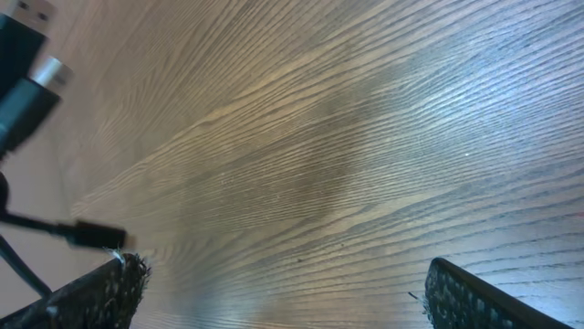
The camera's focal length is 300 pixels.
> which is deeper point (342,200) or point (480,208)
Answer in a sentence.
Point (342,200) is deeper.
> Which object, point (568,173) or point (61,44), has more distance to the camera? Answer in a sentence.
Point (61,44), it's more distant.
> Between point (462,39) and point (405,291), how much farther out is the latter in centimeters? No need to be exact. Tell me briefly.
5 centimeters more distance.
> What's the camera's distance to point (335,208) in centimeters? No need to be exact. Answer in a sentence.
That's 30 centimeters.
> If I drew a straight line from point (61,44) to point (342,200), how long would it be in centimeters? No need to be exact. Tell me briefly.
Roughly 83 centimeters in a straight line.
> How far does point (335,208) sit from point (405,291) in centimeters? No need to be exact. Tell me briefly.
About 10 centimeters, straight-line.
